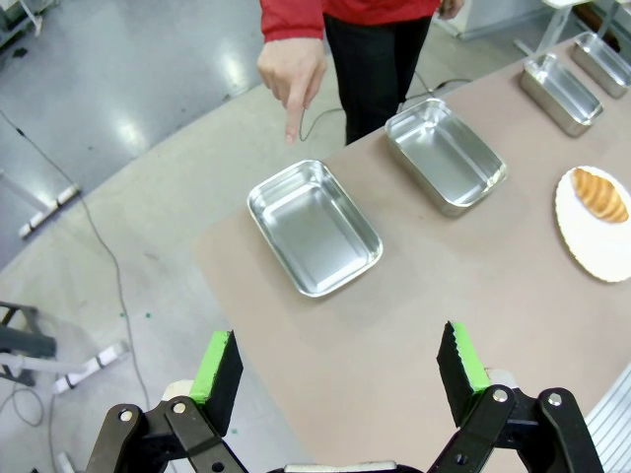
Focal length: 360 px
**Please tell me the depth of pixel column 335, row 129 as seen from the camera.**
1.68 meters

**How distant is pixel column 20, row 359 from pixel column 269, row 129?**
1.53 meters

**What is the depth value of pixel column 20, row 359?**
0.95 meters

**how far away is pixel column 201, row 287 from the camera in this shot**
1.46 meters

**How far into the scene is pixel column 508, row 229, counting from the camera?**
0.51 meters

